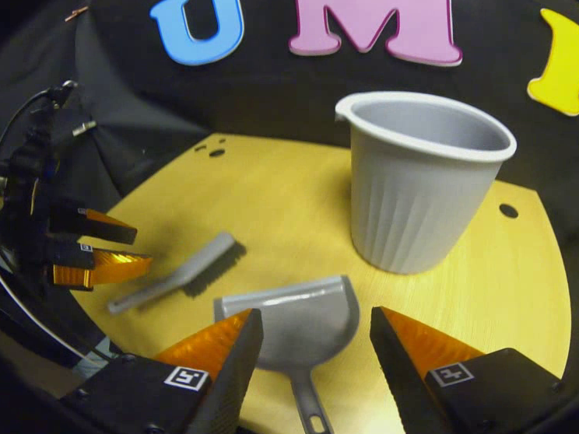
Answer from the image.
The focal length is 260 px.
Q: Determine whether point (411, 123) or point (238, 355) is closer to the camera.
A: point (238, 355)
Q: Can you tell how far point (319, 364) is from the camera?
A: ~26.4 cm
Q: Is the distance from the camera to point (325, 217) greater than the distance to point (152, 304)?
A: yep
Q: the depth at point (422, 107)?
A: ~30.6 cm
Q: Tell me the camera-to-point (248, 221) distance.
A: ~49.2 cm
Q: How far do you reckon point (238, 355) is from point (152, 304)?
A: ~35.4 cm
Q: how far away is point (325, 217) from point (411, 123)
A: ~25.2 cm
